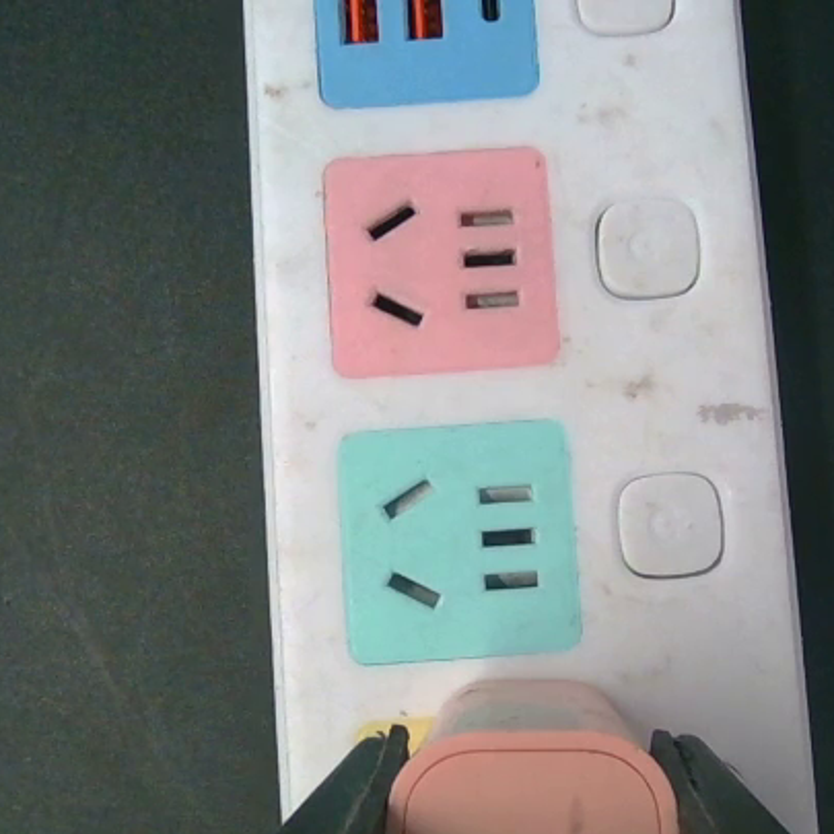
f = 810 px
Along the camera's left-right direction, which way would the white power strip have to move to get farther from the green outlet: right or left?
Answer:
right
To hold on to the white power strip with a single half-width crop, which side should I cut away, right or left?
Answer:
left
